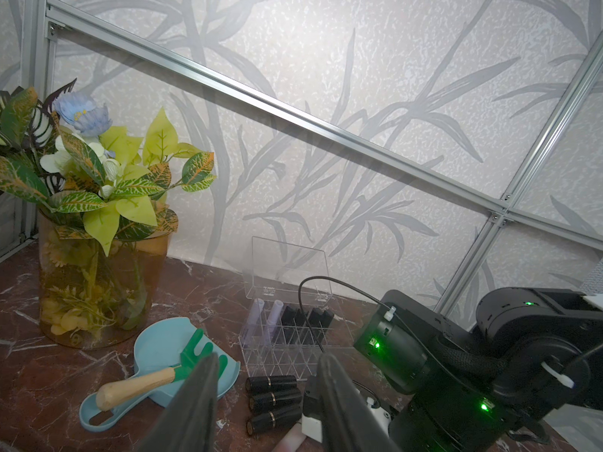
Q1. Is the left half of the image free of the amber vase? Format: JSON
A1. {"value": "no"}

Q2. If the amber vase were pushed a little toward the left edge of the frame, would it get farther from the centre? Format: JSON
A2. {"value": "yes"}

